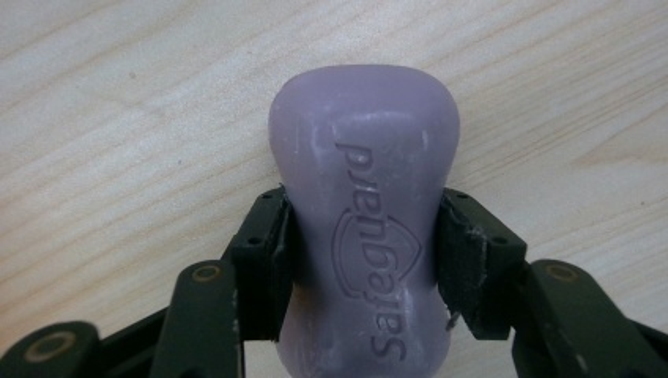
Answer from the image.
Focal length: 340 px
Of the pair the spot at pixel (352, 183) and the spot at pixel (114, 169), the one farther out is the spot at pixel (114, 169).
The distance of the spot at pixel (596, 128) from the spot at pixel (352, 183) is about 9.8 cm.
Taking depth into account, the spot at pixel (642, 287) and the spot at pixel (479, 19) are 11.6 cm apart.
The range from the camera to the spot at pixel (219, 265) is 7.0 cm.
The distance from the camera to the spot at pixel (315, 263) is 8.6 cm.
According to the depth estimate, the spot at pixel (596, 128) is 11.8 cm from the camera.
